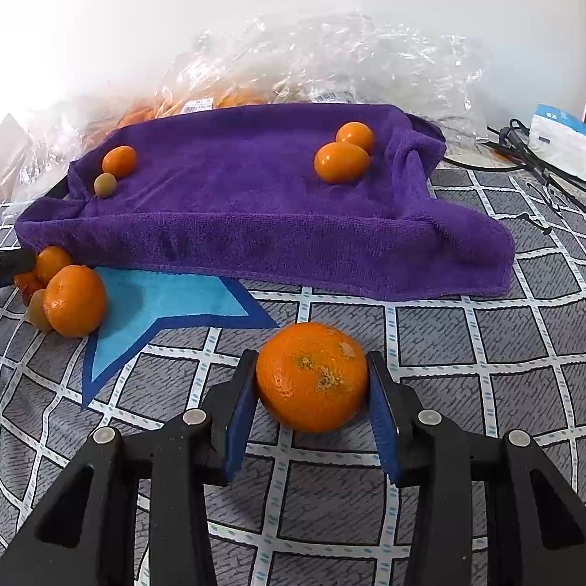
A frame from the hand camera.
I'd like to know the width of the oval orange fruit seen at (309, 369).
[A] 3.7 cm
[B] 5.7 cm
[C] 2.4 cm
[A]
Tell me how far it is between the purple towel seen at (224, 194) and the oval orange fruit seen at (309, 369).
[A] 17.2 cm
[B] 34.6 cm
[A]
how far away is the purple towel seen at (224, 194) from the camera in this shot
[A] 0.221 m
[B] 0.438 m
[A]
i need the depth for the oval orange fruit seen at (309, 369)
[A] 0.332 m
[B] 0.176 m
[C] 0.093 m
[C]
